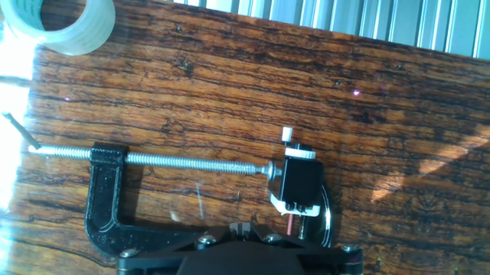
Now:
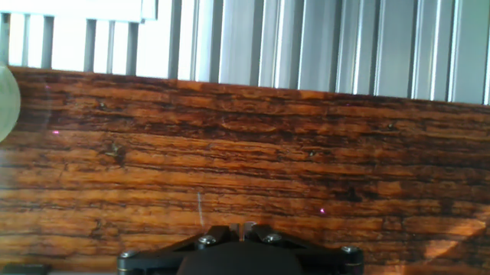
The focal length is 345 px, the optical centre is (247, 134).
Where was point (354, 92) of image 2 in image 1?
[374, 37]
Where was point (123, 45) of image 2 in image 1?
out of view
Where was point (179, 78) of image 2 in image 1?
[239, 13]
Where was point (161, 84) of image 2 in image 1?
[225, 16]
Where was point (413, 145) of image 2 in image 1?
[416, 83]
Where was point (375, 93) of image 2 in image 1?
[390, 39]
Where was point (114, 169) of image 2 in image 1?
[183, 80]
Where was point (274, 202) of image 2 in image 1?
[305, 118]
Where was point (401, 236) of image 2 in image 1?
[402, 154]
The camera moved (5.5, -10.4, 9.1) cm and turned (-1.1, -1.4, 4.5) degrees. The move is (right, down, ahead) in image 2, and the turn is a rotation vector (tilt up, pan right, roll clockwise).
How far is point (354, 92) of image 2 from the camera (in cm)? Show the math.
Match in image 1: (374, 37)
Lens distortion: small
Without the rotation = (374, 37) rotated by (1.1, 1.4, -4.5) degrees = (376, 19)
Disparity in y = 19 - 92 = -73 px
Pixels from centre = 19 - 134 = -115 px
Depth = (focal length * move down - pixels from centre * move ahead) / disparity = (345 * (-10.4) - (-115) * 9.1) / (-73) = (-3588 - (-1046.5)) / (-73) = -2541.5 / (-73) = 34.8 cm
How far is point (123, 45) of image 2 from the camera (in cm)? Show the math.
Match in image 1: out of view, so can't triangulate
Estimated depth ≈ 33.8 cm
